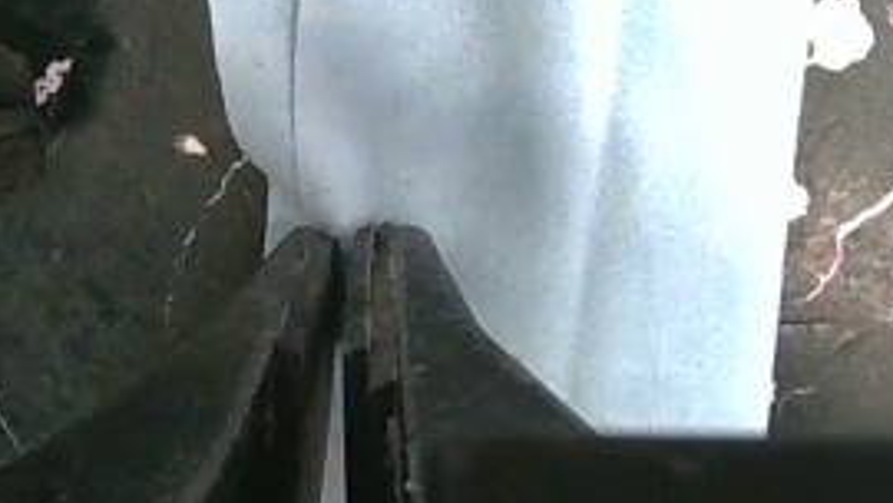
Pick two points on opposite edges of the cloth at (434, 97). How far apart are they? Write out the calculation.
True size ~ 6.4 cm
Edge pixels: (221, 81), (795, 126)
Size in pixels = sqrt((795 - 221)**2 + (126 - 81)**2) = 576 px
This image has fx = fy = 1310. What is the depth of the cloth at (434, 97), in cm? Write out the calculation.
Distance = focal length * true size / size in pixels = 1310 * 6.4 / 576 = 14.6 cm
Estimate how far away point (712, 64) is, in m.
0.140
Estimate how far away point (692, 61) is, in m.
0.140
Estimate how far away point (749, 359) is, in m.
0.148
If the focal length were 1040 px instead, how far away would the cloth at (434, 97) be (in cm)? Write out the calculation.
Distance = focal length * true size / size in pixels = 1040 * 6.4 / 576 = 11.6 cm
